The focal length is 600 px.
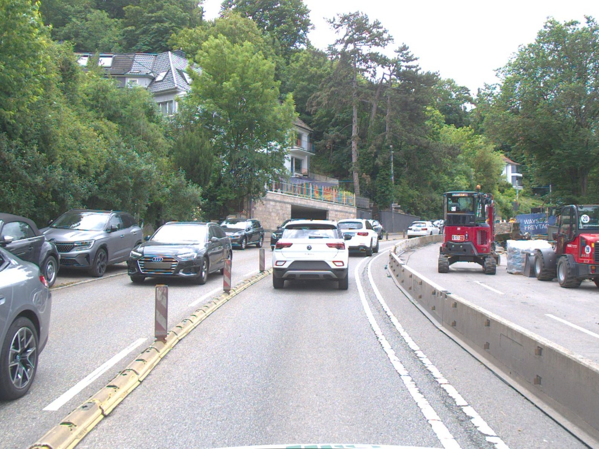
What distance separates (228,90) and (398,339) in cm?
3093

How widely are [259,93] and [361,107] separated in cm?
3553

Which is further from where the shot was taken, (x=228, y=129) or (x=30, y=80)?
(x=228, y=129)

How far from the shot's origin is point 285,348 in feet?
24.6

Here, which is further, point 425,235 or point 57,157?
point 425,235

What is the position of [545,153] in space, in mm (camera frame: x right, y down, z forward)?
(16540, -4555, 40550)

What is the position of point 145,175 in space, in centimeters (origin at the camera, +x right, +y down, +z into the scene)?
(-614, -185, 2408)

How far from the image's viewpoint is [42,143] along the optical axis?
1811 cm

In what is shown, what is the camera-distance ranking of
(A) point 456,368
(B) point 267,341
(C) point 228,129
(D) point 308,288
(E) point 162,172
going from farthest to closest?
1. (C) point 228,129
2. (E) point 162,172
3. (D) point 308,288
4. (B) point 267,341
5. (A) point 456,368

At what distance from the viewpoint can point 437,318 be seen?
980 centimetres

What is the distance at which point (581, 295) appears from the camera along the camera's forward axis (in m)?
13.5

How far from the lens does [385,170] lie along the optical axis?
63.7 m

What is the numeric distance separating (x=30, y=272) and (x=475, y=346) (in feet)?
16.9

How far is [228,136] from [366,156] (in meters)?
30.0

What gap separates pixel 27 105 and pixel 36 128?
9.23 feet

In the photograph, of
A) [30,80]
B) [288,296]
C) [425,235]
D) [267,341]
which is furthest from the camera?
[425,235]

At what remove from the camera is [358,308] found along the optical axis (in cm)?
1101

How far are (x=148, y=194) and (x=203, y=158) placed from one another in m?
3.98

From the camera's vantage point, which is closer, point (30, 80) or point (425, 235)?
point (30, 80)

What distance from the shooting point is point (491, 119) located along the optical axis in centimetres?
3889

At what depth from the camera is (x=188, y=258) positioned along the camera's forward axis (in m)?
14.4

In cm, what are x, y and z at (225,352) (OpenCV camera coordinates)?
(-88, 146, 724)

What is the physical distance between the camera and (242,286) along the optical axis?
13807 millimetres
